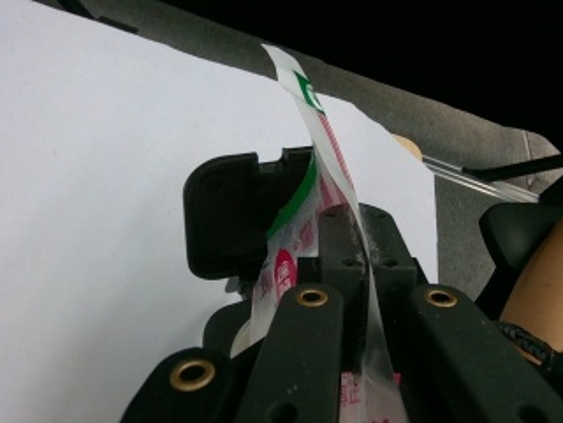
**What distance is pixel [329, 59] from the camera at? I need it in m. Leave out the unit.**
1.340

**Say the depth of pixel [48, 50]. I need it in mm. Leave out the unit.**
398

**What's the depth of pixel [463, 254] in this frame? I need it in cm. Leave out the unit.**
115.1

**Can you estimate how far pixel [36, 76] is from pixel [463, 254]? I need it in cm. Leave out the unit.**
114.4

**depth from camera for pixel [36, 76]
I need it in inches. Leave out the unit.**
14.8

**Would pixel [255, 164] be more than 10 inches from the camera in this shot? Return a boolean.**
False

